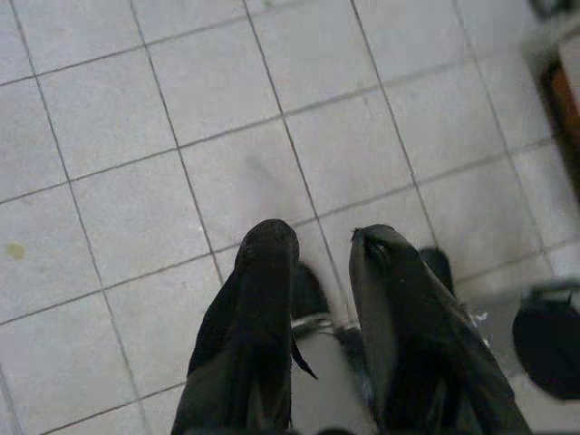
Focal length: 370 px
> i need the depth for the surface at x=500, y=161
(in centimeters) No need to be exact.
66
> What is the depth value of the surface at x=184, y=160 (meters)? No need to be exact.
0.63
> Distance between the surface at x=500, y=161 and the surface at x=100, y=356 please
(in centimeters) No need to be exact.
77
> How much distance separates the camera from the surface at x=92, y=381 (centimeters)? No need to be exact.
60
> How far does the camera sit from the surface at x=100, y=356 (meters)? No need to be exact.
0.60
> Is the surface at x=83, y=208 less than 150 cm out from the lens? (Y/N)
Y
